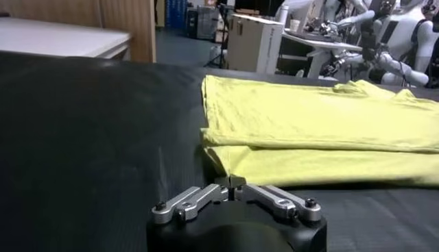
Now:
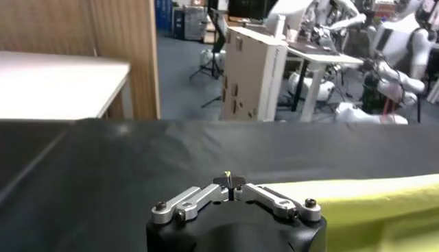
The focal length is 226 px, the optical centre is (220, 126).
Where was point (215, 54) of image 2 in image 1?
[223, 50]
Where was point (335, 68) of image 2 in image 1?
[339, 61]
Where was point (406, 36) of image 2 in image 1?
[411, 28]
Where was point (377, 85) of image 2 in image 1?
[381, 80]
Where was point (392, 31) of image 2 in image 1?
[397, 23]
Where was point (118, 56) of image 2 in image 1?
[121, 29]
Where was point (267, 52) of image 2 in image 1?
[262, 31]
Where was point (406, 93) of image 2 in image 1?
[409, 85]
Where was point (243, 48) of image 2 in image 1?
[243, 31]
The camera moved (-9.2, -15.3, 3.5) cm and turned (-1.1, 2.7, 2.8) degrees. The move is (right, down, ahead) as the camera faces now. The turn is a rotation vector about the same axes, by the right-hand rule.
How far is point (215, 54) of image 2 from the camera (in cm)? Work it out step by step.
Same point in image 1: (223, 50)
Lens distortion: small
With the camera's turn undone = (223, 50) rotated by (1.1, -2.7, -2.8) degrees = (208, 45)
Shift in y = 45 - 54 = -9 px, too small to triangulate
Depth ~ 361.2 cm
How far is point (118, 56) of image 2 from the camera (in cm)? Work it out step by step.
Same point in image 1: (121, 29)
Lens distortion: small
With the camera's turn undone = (121, 29) rotated by (1.1, -2.7, -2.8) degrees = (102, 27)
Shift in y = 27 - 56 = -29 px
Pixels from centre = 27 - 126 = -99 px
Depth = (focal length * move down - pixels from centre * move ahead) / shift = (226 * (-15.3) - (-99) * 3.5) / (-29) = (-3457.8 - (-346.5)) / (-29) = -3111.3 / (-29) = 107.3 cm
